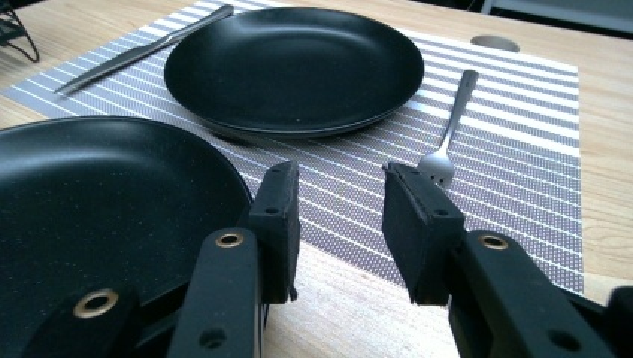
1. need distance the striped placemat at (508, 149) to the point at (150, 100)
0.286 m.
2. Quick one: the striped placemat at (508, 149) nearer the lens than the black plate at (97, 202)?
No.
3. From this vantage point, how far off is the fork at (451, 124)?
0.244 m.
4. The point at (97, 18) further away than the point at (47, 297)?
Yes.
